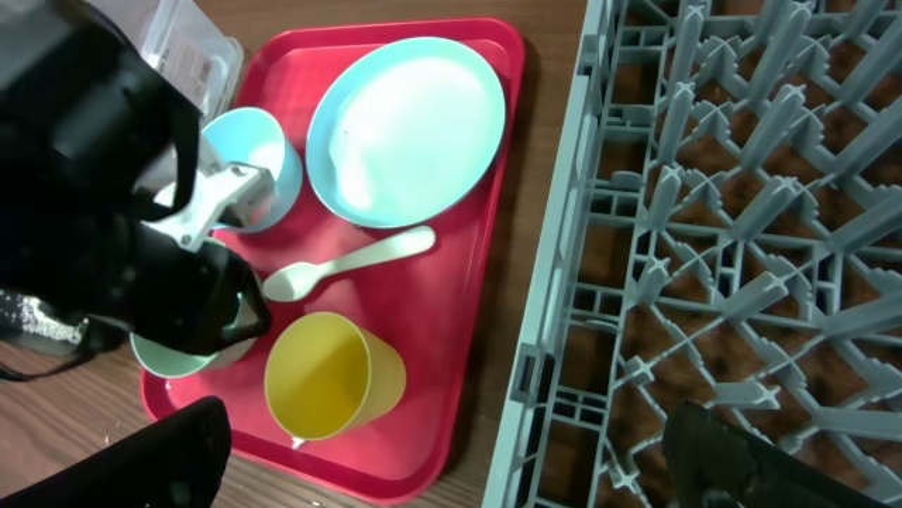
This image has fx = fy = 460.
1. Which border of the frame, left or right, lies furthest from the white spoon at (289, 284)?
(A) right (B) left
(A)
2. Which side, left or right, should the arm veer to avoid clipping the white spoon at (289, 284)?
(A) right (B) left
(A)
